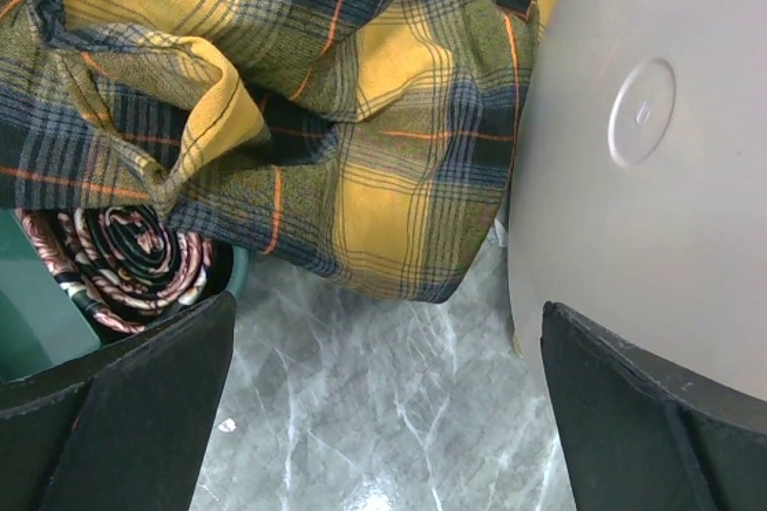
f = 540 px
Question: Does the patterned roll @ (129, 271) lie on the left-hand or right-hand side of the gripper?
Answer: left

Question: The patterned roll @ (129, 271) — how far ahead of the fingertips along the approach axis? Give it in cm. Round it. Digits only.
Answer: 5

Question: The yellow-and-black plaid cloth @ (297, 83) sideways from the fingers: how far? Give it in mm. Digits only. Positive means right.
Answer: -37

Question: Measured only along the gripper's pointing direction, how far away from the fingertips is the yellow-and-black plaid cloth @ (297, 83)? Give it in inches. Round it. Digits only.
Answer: 4

